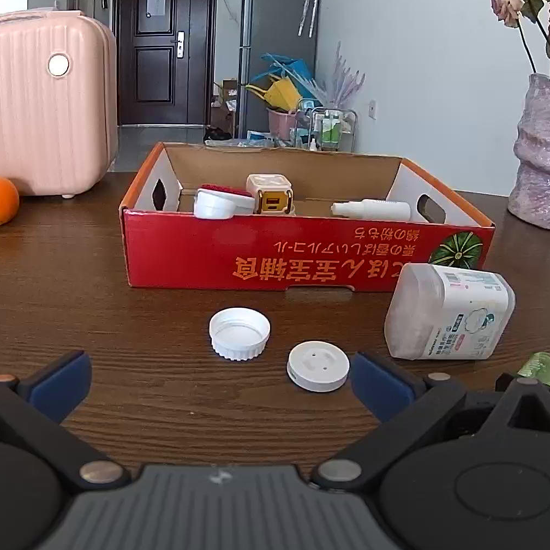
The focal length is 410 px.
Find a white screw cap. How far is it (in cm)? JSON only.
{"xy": [239, 333], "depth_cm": 26.7}
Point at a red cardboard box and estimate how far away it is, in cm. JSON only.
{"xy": [301, 255], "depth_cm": 31.7}
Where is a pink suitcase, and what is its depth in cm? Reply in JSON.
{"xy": [17, 102], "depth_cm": 42.4}
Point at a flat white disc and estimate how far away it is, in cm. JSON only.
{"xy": [317, 365], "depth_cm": 24.8}
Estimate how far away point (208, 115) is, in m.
4.53
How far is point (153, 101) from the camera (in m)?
4.46
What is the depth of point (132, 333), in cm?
28.4
